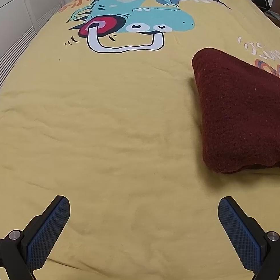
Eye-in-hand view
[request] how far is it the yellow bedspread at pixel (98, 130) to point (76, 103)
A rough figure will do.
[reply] 4in
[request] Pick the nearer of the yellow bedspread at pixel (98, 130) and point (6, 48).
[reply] the yellow bedspread at pixel (98, 130)
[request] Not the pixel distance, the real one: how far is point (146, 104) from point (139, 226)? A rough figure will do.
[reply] 9in
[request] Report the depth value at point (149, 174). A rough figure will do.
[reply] 11in
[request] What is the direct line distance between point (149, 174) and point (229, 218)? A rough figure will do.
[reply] 8in
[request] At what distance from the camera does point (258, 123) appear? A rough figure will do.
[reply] 10in
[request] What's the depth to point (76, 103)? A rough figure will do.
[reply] 15in
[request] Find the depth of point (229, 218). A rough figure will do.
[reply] 3in
